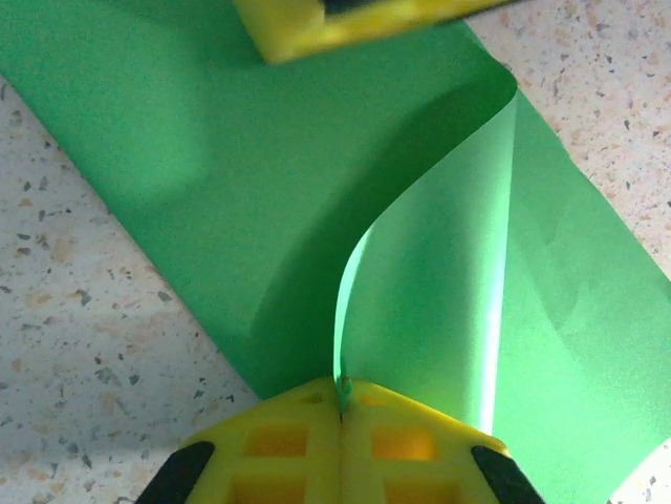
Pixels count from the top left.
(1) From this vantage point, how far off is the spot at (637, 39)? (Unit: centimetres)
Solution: 11.4 centimetres
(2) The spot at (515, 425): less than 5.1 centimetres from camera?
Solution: no
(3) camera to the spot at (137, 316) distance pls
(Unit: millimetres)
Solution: 91 millimetres
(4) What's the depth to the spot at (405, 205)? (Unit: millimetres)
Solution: 95 millimetres
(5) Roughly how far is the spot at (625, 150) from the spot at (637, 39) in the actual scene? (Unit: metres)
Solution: 0.033 metres
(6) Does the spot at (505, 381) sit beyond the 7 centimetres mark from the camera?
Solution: yes
